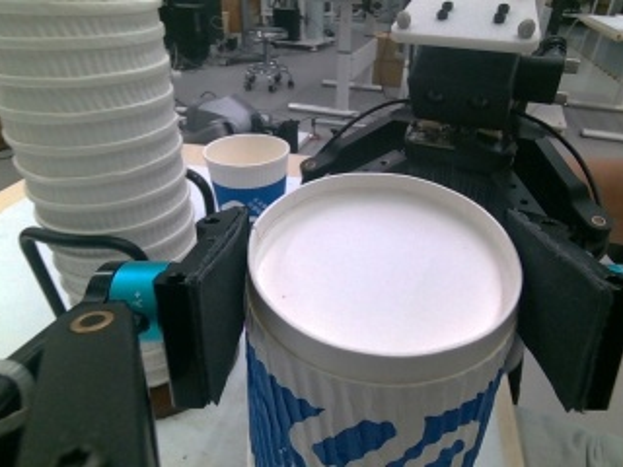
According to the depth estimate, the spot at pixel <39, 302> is 36 centimetres from the camera.
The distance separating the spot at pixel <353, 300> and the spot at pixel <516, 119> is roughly 14 centimetres.
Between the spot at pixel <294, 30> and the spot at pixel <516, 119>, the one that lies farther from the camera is the spot at pixel <294, 30>.
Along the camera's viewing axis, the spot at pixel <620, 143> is 250 centimetres out.
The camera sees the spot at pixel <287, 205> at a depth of 10 centimetres.
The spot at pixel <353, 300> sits 8 centimetres from the camera.
